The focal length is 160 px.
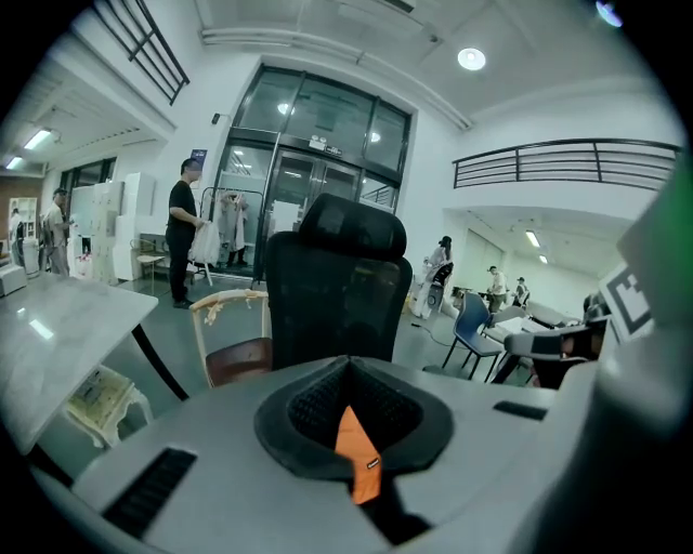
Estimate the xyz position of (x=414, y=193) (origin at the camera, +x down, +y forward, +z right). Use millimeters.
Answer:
(-1725, 3031, 1417)

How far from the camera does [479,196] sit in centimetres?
262.7

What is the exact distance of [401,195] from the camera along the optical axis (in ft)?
10.373

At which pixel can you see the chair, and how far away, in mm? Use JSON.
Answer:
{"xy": [337, 304], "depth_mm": 509}

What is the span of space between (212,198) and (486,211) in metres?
5.382

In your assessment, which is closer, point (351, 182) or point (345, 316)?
point (345, 316)

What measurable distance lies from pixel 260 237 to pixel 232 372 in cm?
259.1

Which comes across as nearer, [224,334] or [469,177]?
[224,334]

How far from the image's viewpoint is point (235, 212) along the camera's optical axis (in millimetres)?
2124

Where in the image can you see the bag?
(356, 460)

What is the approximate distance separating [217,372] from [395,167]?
4.219 metres

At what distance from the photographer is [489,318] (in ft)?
5.191

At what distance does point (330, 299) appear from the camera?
0.500 meters

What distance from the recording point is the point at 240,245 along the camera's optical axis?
222.2 cm

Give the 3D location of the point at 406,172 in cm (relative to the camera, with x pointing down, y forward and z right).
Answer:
(-220.9, 302.3, 129.5)

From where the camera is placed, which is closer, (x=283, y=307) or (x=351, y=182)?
(x=283, y=307)

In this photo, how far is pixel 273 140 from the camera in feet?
7.338

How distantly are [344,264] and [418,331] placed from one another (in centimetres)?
220.0

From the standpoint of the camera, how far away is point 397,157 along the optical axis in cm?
313.5
